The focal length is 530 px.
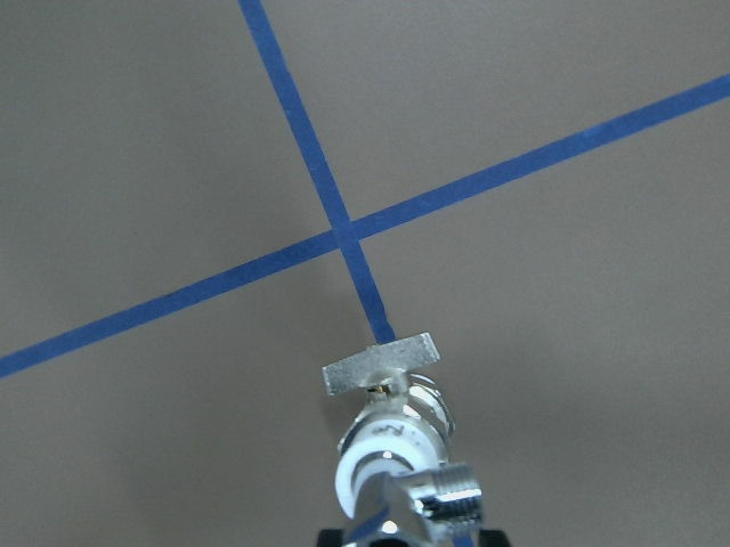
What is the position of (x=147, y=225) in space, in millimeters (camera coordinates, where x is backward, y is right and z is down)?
(-264, -109, -24)

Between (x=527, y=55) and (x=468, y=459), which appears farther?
(x=468, y=459)

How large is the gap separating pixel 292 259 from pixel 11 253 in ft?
0.48

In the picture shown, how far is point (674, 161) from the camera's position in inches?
9.76

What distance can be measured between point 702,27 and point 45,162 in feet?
1.06

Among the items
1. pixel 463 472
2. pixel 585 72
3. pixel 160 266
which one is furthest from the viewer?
pixel 160 266

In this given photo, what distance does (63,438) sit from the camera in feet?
0.91

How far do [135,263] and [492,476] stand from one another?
0.21m

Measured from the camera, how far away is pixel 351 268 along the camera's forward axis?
0.857 ft

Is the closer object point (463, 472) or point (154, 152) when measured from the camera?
point (463, 472)

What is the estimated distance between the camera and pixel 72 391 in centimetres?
27.6

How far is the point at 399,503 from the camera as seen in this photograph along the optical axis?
14.3cm

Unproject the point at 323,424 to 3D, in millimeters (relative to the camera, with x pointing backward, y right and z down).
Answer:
(-270, -22, 79)

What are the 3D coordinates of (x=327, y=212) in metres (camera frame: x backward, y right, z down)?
(-0.259, -0.018, -0.029)

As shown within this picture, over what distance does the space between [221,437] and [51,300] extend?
0.11 m

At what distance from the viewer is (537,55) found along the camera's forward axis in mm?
246

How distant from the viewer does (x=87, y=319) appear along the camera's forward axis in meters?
0.27

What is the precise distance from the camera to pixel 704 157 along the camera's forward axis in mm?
247

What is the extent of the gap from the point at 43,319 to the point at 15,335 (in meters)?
0.02

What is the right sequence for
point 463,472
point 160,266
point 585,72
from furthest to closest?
point 160,266 > point 585,72 > point 463,472

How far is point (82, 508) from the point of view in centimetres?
28.2

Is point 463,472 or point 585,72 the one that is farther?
point 585,72

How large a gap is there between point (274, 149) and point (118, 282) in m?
0.10
